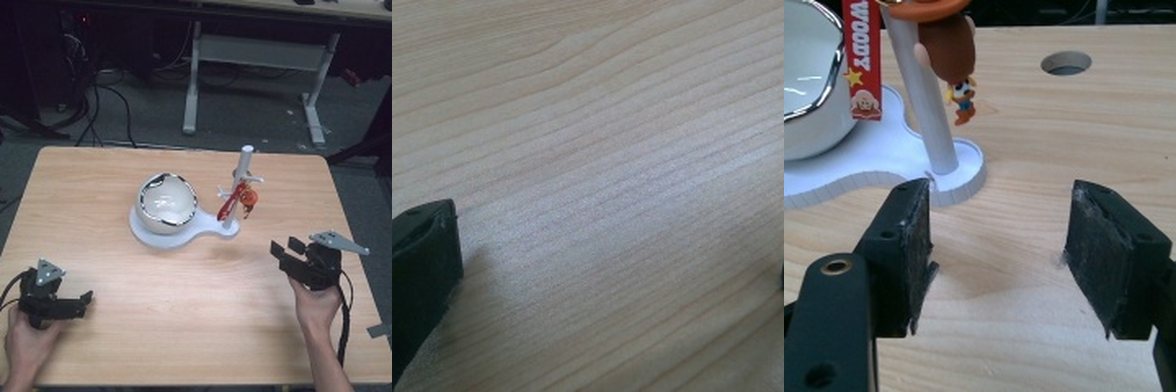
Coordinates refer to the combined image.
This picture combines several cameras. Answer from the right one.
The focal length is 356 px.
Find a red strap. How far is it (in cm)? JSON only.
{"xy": [863, 56], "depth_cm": 19.0}
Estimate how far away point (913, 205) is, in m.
0.093
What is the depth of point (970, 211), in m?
0.245
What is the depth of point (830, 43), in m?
0.299
